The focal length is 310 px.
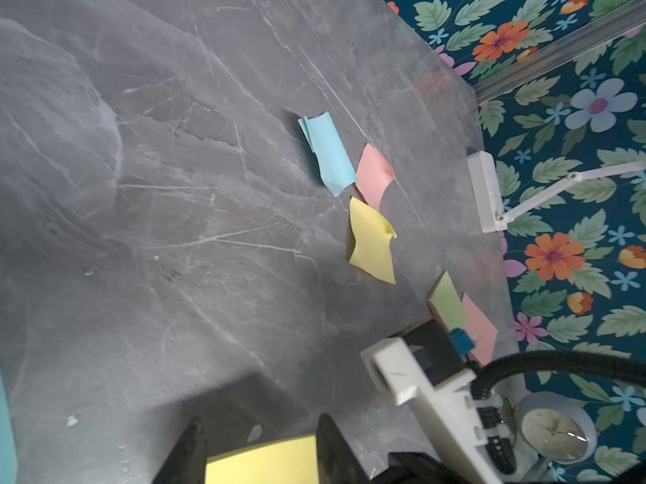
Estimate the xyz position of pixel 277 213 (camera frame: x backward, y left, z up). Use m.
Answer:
(-0.267, 0.042, 0.023)

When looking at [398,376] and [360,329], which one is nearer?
[398,376]

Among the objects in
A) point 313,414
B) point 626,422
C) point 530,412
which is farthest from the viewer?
point 626,422

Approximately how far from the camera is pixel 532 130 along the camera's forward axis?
75.2cm

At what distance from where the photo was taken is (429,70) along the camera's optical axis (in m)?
0.615

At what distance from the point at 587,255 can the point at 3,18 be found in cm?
85.8

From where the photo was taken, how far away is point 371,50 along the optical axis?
458 millimetres

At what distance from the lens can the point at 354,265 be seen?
1.095 ft

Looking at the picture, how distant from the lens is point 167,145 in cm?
20.2

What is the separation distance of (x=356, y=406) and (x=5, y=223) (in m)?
0.294

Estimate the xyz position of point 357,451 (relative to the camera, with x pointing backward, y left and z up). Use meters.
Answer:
(-0.283, -0.030, -0.180)

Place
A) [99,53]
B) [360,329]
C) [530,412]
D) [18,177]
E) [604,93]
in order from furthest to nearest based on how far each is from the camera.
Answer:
[604,93] > [530,412] > [360,329] > [99,53] > [18,177]

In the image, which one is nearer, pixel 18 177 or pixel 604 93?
pixel 18 177

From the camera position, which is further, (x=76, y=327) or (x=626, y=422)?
(x=626, y=422)

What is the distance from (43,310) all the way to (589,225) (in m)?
0.835

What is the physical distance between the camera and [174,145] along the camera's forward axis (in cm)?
20.6

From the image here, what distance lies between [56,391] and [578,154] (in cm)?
86.5

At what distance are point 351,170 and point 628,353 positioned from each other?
2.023 ft

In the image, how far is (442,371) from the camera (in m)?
0.181

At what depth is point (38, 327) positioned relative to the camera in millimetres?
130

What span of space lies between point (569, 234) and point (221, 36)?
28.48 inches

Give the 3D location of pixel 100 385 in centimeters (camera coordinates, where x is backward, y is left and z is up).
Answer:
(-14.5, 12.1, -7.4)

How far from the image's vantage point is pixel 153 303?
0.571 feet
